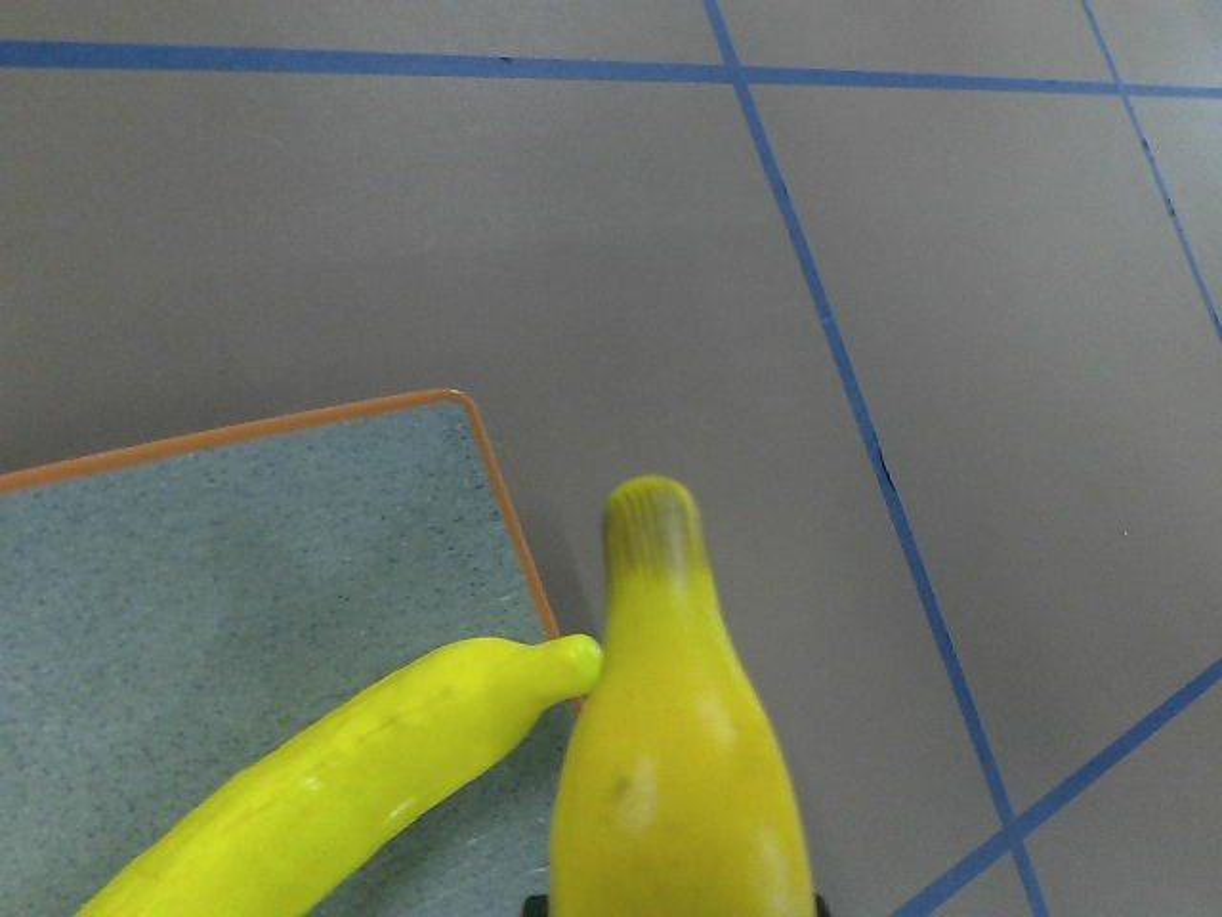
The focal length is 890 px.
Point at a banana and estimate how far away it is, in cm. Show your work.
Location: (308, 812)
Edge pixels: (301, 733), (386, 841)
Apparent span = √((386 - 301)² + (841 - 733)²) = 137 px
Real span ≈ 3.4 cm
Depth = focal length · real span / apparent span = 890 · 3.4 / 137 = 22.1 cm
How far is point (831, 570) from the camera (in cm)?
40.2
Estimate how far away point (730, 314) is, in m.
0.41
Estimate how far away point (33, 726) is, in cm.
19.8
